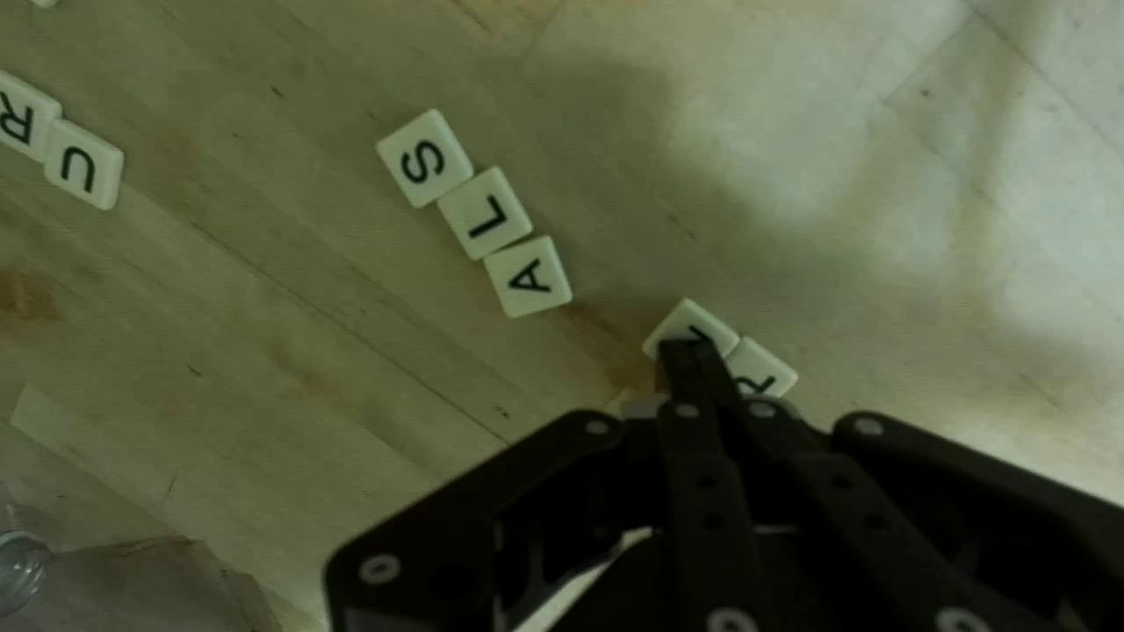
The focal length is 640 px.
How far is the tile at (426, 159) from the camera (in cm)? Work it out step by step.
Actual size ≈ 1.9 cm
Edges: (405, 125), (446, 192)
Size in pixels = sqrt((446 - 405)^2 + (192 - 125)^2) = 79 px
Depth = focal length * actual size / size in pixels = 640 * 1.9 / 79 = 15.4 cm
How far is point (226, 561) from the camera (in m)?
0.24
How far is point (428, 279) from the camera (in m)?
0.18
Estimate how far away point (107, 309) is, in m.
0.20
